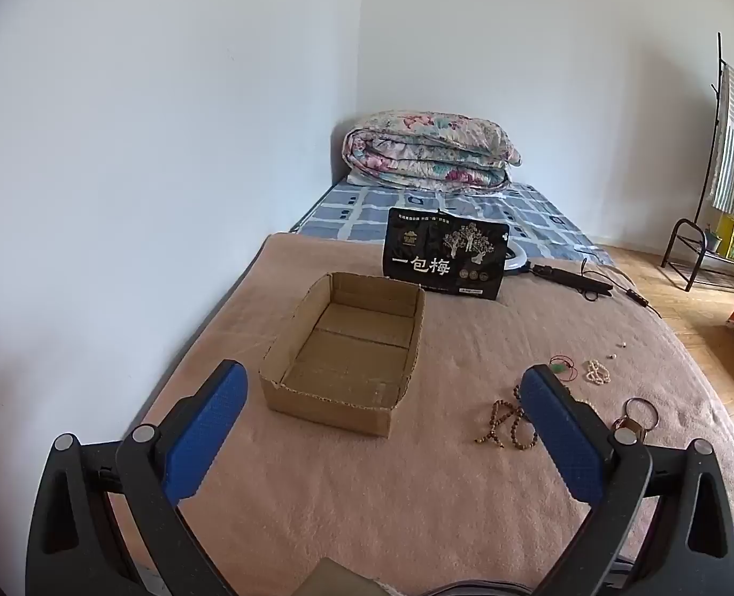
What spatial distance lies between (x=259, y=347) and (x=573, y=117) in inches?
75.37

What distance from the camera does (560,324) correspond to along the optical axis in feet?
1.791

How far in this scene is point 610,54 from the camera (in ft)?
3.604

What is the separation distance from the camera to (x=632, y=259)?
1.603m

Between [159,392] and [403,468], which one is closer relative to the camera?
[403,468]

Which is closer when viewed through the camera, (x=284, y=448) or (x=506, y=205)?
(x=284, y=448)

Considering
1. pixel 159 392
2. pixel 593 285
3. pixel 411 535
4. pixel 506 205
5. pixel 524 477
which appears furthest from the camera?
pixel 506 205

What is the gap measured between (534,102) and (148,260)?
1851mm

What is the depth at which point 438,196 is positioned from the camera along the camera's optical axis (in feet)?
4.103

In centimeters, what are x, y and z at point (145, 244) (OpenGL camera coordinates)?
(-29.5, 6.3, -36.2)

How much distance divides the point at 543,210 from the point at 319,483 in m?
1.341

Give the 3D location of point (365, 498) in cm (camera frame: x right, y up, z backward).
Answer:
(-0.3, -20.9, -29.9)

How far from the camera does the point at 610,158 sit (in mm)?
1445

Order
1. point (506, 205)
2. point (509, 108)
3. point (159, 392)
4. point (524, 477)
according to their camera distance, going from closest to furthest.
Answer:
point (524, 477) → point (159, 392) → point (506, 205) → point (509, 108)

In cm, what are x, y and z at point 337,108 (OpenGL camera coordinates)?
(-13.0, 77.3, -119.2)

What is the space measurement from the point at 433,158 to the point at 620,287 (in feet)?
2.861

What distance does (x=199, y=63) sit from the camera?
36.1 cm

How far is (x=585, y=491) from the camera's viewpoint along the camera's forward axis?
0.210 ft

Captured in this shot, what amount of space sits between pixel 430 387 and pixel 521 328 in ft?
0.737

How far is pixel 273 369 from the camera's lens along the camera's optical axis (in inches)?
15.65

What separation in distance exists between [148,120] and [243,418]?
0.396 meters

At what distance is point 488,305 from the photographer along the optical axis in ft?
1.954
